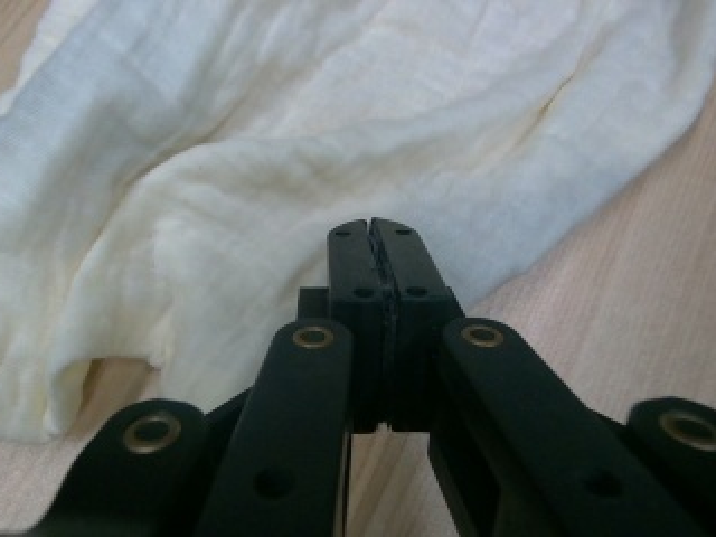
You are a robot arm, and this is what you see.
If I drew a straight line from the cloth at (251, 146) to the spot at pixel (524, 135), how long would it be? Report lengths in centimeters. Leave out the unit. 7.1
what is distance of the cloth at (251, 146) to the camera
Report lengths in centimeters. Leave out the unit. 11.5
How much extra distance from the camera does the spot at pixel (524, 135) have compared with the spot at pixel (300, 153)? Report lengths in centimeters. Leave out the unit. 2.3
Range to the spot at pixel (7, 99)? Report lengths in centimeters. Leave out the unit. 11.9
